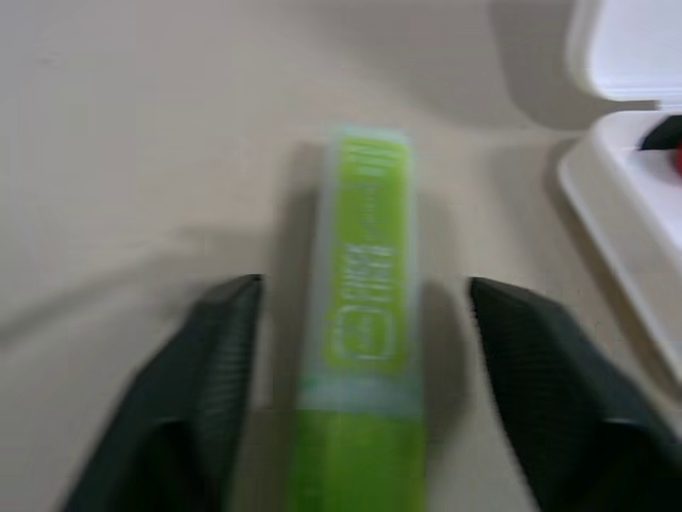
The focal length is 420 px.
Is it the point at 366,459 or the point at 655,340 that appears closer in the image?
the point at 366,459

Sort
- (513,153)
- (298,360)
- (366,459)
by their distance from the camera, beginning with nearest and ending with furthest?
(366,459) → (298,360) → (513,153)

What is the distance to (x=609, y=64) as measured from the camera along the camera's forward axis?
127 millimetres

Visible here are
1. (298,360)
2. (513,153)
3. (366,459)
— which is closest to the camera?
(366,459)

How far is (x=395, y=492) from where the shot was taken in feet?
0.245

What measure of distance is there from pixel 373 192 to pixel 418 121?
5.4cm

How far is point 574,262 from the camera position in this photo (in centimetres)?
12.1

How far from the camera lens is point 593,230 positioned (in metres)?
0.117

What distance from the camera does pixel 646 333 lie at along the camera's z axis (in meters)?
0.111

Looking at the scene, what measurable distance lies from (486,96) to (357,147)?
0.073 m

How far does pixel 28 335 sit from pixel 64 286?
0.044ft

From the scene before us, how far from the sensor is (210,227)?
0.117 m

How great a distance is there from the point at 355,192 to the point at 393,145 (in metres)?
0.021

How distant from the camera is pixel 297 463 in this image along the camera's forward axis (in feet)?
0.255

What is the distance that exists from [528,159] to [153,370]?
0.429 feet

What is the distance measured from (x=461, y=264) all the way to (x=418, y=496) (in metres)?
0.063

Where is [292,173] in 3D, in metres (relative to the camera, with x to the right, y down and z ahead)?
(-0.015, -0.026, 0.130)

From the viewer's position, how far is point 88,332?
98 millimetres

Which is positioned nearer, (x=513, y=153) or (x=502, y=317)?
(x=502, y=317)

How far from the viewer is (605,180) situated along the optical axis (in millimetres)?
113

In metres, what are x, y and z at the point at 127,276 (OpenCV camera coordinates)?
(-0.054, 0.004, 0.106)

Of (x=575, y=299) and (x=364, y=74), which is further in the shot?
(x=364, y=74)

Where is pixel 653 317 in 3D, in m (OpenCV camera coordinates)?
(0.076, 0.014, 0.100)
